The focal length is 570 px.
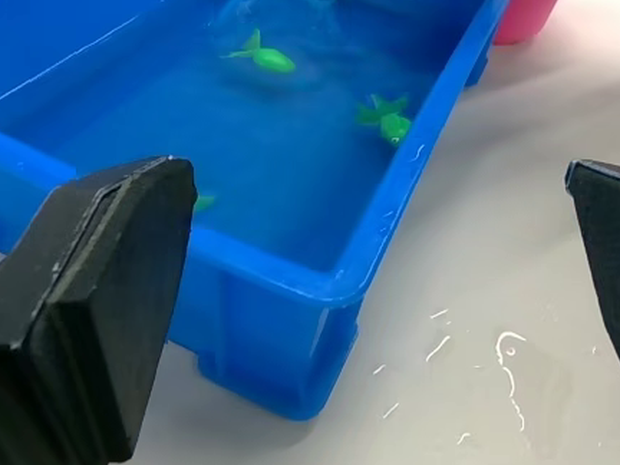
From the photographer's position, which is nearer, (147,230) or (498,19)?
(147,230)

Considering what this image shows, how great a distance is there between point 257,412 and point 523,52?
1.061 feet

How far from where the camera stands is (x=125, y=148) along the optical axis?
9.64 inches

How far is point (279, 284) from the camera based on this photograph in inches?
5.21

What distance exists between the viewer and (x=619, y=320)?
8.1 centimetres

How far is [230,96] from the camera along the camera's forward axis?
27.8 cm

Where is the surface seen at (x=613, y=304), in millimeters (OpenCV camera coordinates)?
(46, 11, 82)

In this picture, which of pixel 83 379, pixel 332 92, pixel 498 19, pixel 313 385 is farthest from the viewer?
pixel 332 92

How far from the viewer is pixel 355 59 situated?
12.26 inches

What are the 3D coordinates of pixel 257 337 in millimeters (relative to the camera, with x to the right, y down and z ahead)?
(-15, 30, 162)

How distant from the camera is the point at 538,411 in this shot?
19.9 centimetres

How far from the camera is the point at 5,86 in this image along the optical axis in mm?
234

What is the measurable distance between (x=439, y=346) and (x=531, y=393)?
37 millimetres

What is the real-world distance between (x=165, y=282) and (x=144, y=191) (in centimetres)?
1.6

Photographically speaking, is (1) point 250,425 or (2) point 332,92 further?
(2) point 332,92

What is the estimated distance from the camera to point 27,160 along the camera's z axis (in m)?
0.15

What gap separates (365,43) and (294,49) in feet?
0.14

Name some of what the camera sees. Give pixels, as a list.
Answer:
- tub [309, 271]
